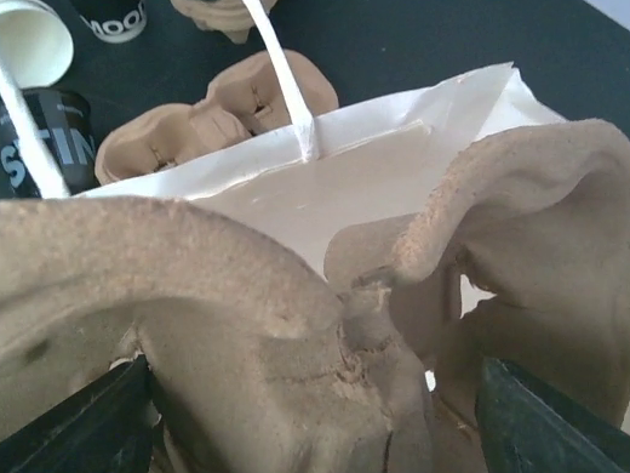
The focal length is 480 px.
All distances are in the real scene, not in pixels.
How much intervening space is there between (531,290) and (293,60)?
369mm

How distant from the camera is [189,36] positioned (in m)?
0.50

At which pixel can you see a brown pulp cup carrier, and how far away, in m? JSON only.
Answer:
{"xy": [238, 291], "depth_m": 0.075}

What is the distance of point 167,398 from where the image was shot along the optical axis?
0.308ft

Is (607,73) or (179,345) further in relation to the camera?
(607,73)

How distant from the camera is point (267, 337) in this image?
0.08 metres

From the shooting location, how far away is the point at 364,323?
91 mm

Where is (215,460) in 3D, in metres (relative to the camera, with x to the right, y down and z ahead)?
(-0.019, 0.043, 0.091)

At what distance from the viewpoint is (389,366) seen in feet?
0.30

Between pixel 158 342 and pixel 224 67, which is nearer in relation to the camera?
pixel 158 342

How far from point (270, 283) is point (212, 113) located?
36.8 cm

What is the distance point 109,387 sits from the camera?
7.8cm

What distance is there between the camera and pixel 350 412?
0.280ft

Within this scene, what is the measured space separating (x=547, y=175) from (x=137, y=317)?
0.09 metres

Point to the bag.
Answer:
(406, 121)

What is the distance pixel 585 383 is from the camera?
0.437 ft

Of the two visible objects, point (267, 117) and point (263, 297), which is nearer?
point (263, 297)

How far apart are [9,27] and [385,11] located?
0.38 metres

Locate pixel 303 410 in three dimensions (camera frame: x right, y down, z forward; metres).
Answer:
(-0.002, 0.030, 0.083)
